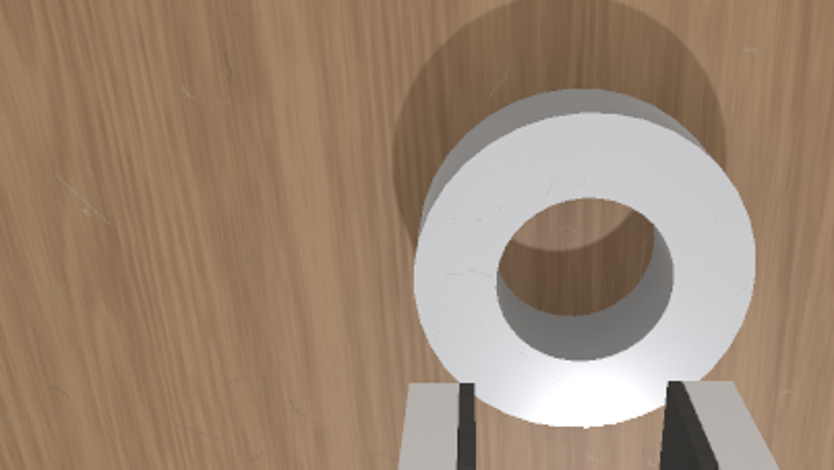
Lining up the fingers on the point at x=317, y=439 means moving them 4.5 centimetres to the left and 5.5 centimetres down.
Measured from the fingertips, the roll of tape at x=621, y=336 is 7.6 centimetres away.
The approach depth from the fingertips to the point at x=317, y=439 is about 8.4 centimetres.
